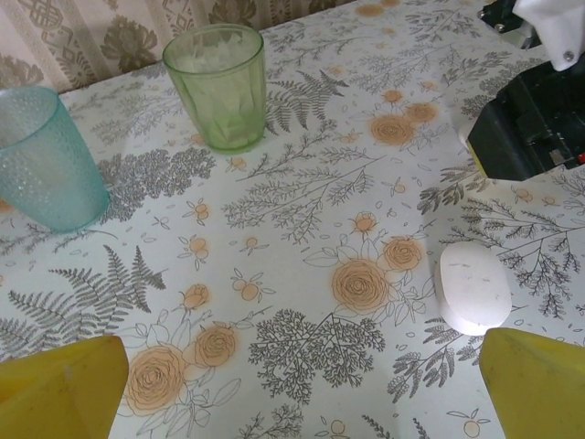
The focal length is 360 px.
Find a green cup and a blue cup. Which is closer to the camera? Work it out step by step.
Green cup: at (219, 87), depth: about 27.5 cm
Blue cup: at (41, 155), depth: about 23.3 cm
Depths: 23.3 < 27.5
Closer: blue cup
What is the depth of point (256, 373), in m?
0.220
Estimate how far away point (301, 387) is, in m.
0.214
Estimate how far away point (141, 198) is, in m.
0.317
